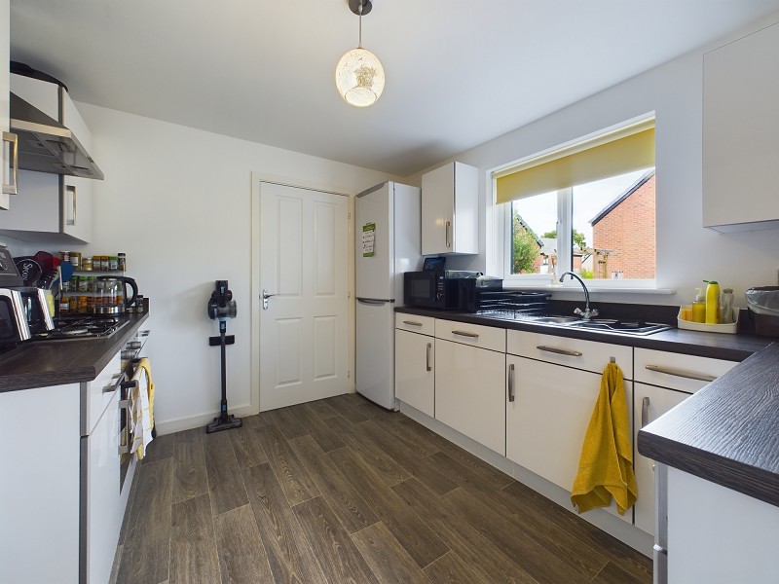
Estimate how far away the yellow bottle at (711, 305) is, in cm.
150.3
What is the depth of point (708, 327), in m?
1.499
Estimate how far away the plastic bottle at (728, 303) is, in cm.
150.8
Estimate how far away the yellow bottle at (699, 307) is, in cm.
155.9
